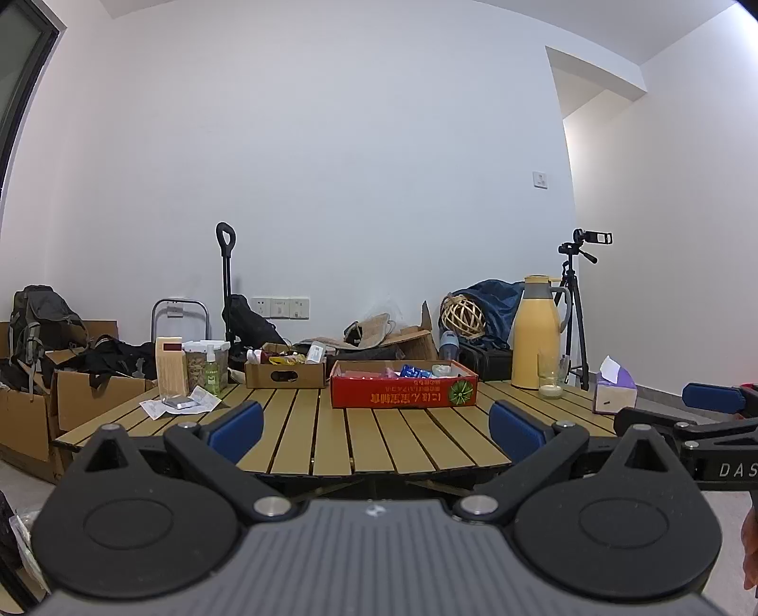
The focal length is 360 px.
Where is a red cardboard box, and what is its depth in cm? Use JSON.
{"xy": [403, 392], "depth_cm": 74.3}
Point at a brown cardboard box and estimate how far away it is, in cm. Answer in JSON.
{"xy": [285, 372], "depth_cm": 90.3}
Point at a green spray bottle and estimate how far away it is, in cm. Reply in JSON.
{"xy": [212, 372], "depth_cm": 79.4}
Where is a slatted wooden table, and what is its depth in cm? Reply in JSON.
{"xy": [379, 436], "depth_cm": 57.8}
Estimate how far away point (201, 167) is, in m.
1.405
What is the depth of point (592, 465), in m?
0.080
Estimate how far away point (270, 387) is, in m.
0.898
